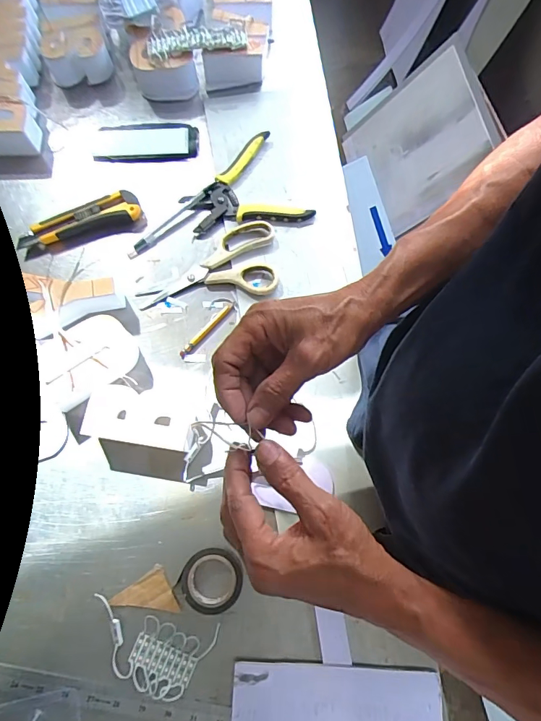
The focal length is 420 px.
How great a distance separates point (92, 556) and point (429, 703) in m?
0.365

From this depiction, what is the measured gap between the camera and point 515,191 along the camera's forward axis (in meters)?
0.326

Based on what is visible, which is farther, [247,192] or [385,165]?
[385,165]

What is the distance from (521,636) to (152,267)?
50.3 cm

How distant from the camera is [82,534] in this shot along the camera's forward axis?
45.4cm

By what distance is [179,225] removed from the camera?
557mm

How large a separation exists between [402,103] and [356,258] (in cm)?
110.0

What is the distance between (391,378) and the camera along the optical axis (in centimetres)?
33.8

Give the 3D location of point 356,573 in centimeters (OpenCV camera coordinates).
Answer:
(5.2, 13.0, 25.7)

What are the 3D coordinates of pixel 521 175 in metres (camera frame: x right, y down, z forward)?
(0.193, -0.143, 0.327)

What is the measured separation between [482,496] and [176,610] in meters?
0.335

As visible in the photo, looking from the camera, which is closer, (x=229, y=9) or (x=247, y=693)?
(x=247, y=693)

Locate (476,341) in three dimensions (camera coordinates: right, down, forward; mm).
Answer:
(135, -13, 277)

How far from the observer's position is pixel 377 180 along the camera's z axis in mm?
1384

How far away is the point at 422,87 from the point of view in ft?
4.280

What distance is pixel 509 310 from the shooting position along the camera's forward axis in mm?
265

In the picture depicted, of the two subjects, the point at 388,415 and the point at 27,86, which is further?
the point at 27,86

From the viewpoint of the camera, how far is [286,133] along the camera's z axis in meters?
0.603

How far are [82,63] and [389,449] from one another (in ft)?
2.123

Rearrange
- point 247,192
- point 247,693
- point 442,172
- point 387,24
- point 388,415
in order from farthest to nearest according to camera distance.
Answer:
point 387,24 > point 442,172 > point 247,192 > point 247,693 > point 388,415

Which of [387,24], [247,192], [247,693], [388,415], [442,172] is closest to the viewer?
[388,415]

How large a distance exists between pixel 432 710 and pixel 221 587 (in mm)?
231

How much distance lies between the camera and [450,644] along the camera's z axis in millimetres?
252
